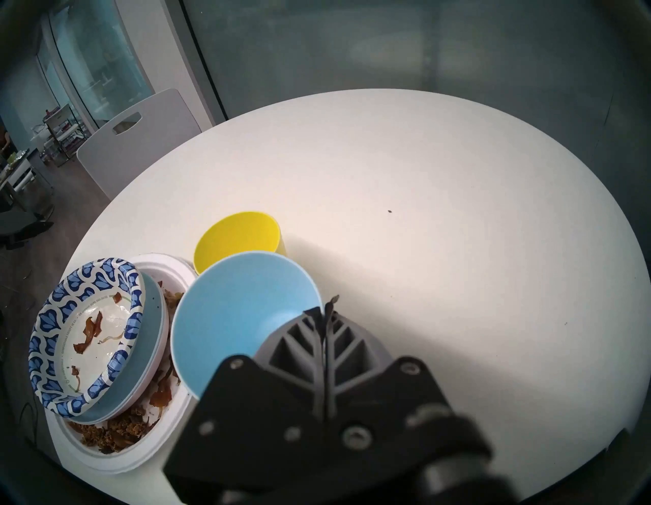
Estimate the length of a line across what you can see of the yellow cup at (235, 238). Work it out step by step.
Real size ≈ 7.6 cm
Endpoints: (195, 248), (280, 229)
Apparent size = √((280 - 195)² + (248 - 229)²) = 87 px
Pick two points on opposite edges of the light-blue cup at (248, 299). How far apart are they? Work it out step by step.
Real size ≈ 8.5 cm
Endpoints: (172, 357), (296, 263)
Apparent size = √((296 - 172)² + (357 - 263)²) = 156 px
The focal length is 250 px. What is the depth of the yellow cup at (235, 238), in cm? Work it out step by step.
Depth = focal length × real size / apparent size = 250 × 7.6 / 87 = 21.8 cm
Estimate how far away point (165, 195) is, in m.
0.433
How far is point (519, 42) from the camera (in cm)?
37.7
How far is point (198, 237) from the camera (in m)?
0.344
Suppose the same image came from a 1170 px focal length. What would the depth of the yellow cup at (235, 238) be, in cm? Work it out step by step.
Depth = focal length × real size / apparent size = 1170 × 7.6 / 87 = 102.2 cm
